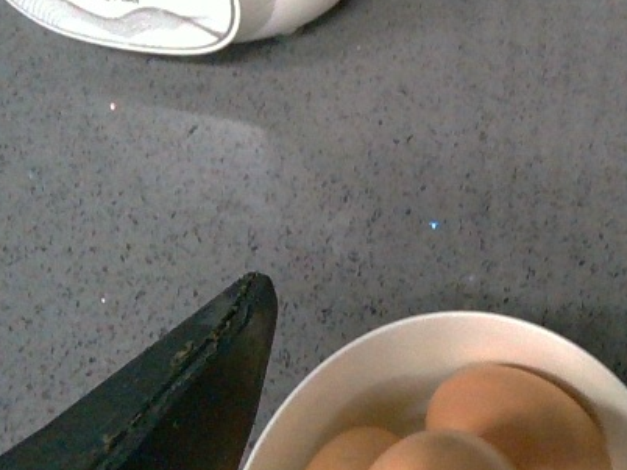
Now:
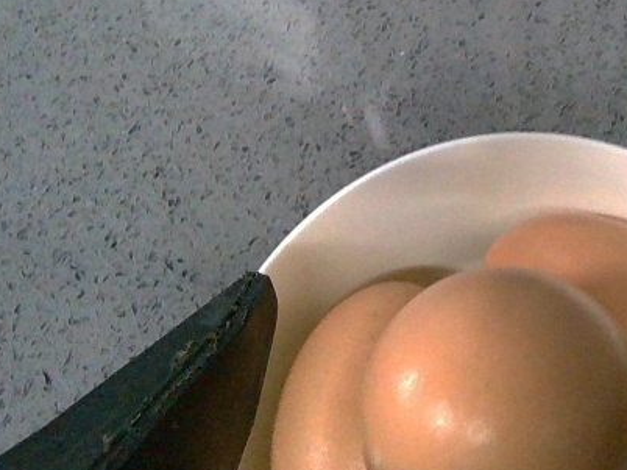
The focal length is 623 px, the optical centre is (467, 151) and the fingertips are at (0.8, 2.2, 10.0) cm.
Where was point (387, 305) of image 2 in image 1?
[359, 451]
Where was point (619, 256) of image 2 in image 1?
[524, 403]
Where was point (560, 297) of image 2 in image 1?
[474, 453]
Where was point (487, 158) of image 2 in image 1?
[428, 333]
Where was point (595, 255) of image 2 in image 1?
[508, 402]
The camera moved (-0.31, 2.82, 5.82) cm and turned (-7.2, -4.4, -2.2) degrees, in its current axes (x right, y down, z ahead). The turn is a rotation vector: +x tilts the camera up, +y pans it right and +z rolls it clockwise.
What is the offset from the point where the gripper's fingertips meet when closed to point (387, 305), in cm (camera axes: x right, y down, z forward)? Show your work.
Match in image 1: (359, 451)
Lens distortion: small
Without the rotation = (359, 451) rotated by (7.2, 4.4, 2.2) degrees = (403, 354)
Shift in y = 354 - 305 = 49 px
Pixels from centre = 354 - 151 = 203 px
Depth = (focal length · move down - pixels from centre · move ahead) / shift = (623 · 2.82 - 203 · 5.82) / 49 = (1756.86 - 1181.46) / 49 = 575.4 / 49 = 11.7 cm
Right of the camera = (x - centre x) · depth / focal length = (387 - 467) · 11.7 / 623 = -1.5 cm
Down from the camera = (y - centre y) · depth / focal length = (305 - 151) · 11.7 / 623 = 2.9 cm
From the fingertips = (right, down, depth) - fingertips = (-1.5, 2.9, 11.7) - (0.8, 2.2, 10.0) = (-2.3, 0.7, 1.7) cm
Between the fingers? maybe
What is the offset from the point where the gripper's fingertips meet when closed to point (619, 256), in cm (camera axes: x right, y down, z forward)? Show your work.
Match in image 1: (524, 403)
Lens distortion: small
Without the rotation = (524, 403) rotated by (7.2, 4.4, 2.2) degrees = (561, 321)
Shift in y = 321 - 256 = 65 px
Pixels from centre = 321 - 151 = 170 px
Depth = (focal length · move down - pixels from centre · move ahead) / shift = (623 · 2.82 - 170 · 5.82) / 65 = (1756.86 - 989.4) / 65 = 767.46 / 65 = 11.8 cm
Right of the camera = (x - centre x) · depth / focal length = (619 - 467) · 11.8 / 623 = 2.9 cm
Down from the camera = (y - centre y) · depth / focal length = (256 - 151) · 11.8 / 623 = 2.0 cm
From the fingertips = (right, down, depth) - fingertips = (2.9, 2.0, 11.8) - (0.8, 2.2, 10.0) = (2.1, -0.2, 1.8) cm
Between the fingers? no
